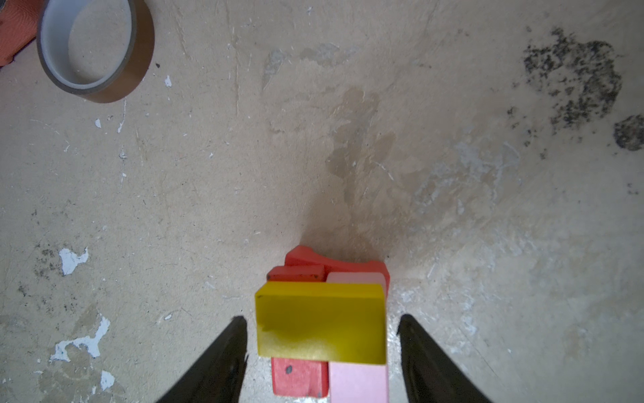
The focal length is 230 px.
Query: Suppose a sound pulse were emitted from the camera. Which would it hit later, the tape or the yellow block located at (318, 321)?
Result: The tape
Query: A time-of-flight sensor at the camera times light round trips. Which gives the shorter round trip: the tape or the yellow block located at (318, 321)?
Result: The yellow block
Query: Which way should I push the yellow block located at (318, 321) to get it closer to the tape: left or right, from the camera's view?
Result: Left
Query: Turned a quarter turn counterclockwise, would the yellow block located at (318, 321) sit above the tape in the picture?
Result: Yes
Query: In standard image coordinates, where y grows downward, which of the yellow block located at (318, 321) or the tape has the larger y value?
Result: The yellow block
Query: Which is nearer to bumping into the top border of the picture: the tape or the yellow block located at (318, 321)?
Result: The tape
